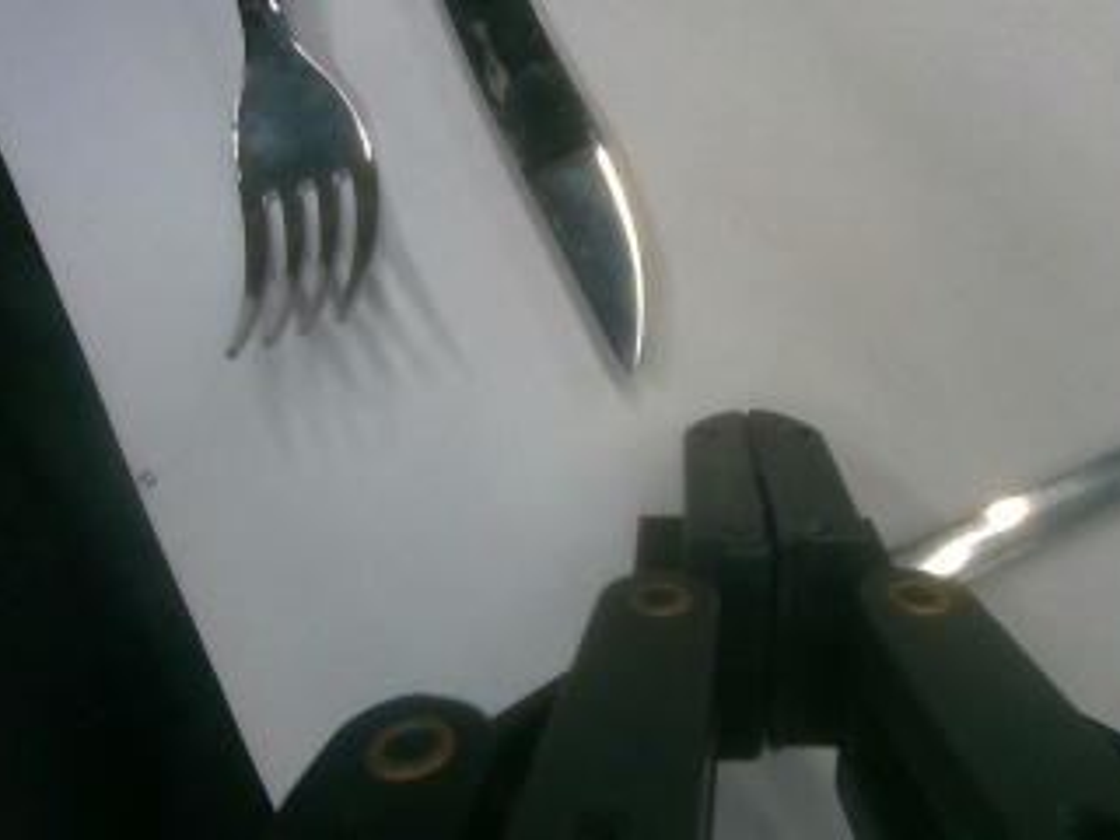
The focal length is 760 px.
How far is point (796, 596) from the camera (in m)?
0.073
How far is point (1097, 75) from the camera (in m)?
0.132
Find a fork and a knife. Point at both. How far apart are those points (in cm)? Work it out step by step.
Fork: pixel (299, 138), depth: about 13.5 cm
Knife: pixel (547, 127), depth: about 13.1 cm
Gap across the image: about 4.5 cm
Depth gap = 13.5 - 13.1 = 0.4 cm
Total distance = sqrt(gap across the image^2 + depth gap^2) = sqrt(4.5^2 + 0.4^2) = 4.5 cm
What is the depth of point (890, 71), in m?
0.135
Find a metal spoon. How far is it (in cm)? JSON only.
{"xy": [960, 551], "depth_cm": 11.0}
